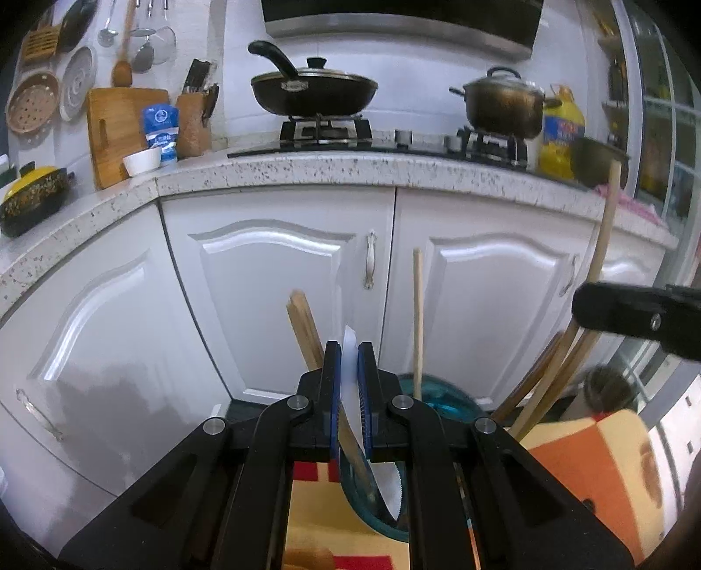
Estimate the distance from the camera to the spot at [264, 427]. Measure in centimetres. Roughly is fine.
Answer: 7 centimeters
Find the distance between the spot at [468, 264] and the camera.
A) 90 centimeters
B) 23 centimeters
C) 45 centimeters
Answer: C)
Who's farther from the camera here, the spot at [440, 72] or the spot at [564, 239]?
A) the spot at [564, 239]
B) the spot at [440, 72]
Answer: B)
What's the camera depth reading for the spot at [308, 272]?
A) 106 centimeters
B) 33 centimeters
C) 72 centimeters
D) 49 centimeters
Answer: D)
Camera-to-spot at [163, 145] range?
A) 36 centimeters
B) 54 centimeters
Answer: B)
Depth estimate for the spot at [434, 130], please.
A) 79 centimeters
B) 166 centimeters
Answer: A)
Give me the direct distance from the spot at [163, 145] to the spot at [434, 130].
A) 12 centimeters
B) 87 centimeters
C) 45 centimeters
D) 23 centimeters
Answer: B)
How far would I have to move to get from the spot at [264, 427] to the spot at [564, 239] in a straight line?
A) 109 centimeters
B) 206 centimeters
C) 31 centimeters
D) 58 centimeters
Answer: D)
